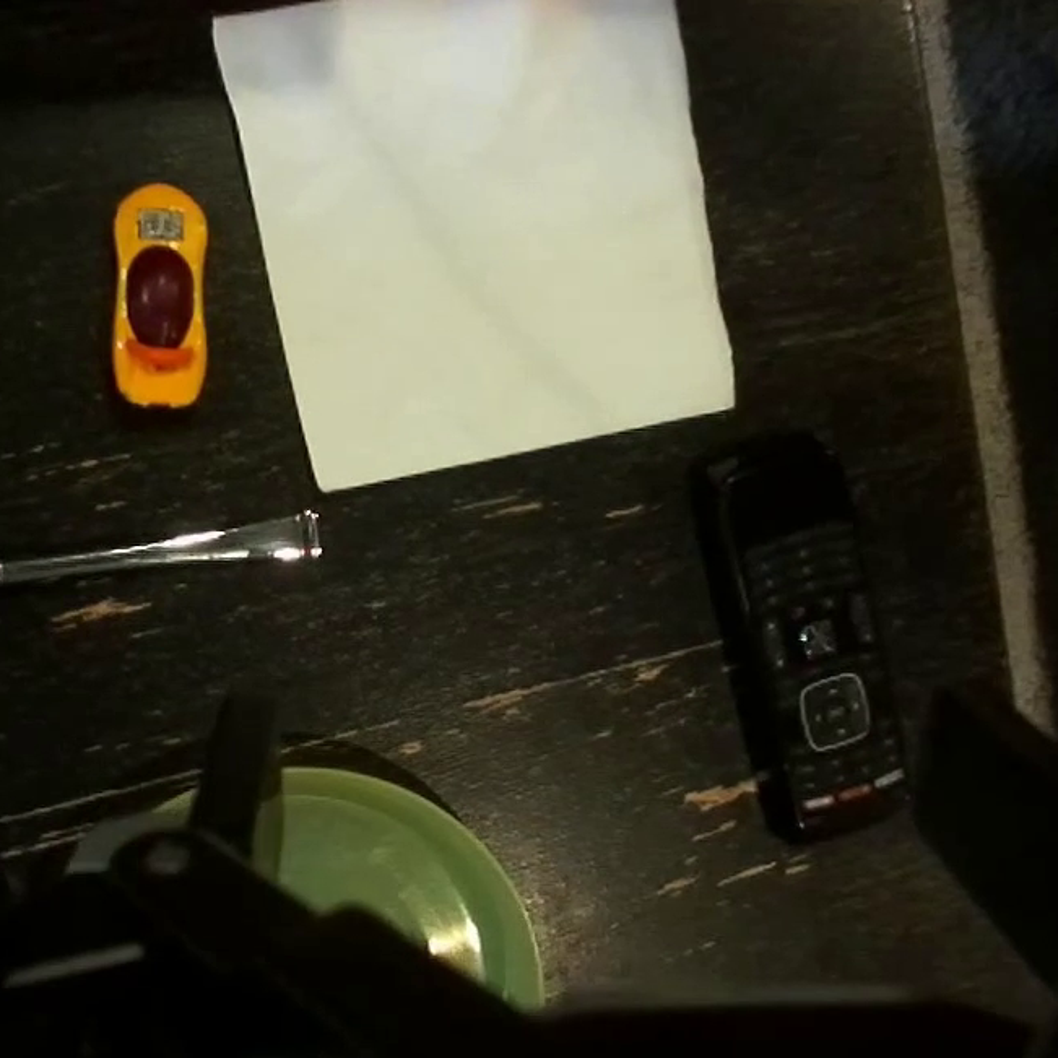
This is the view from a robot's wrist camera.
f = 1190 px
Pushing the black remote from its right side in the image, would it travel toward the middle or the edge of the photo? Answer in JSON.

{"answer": "the middle"}

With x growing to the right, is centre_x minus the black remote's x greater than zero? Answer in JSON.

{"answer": "no"}

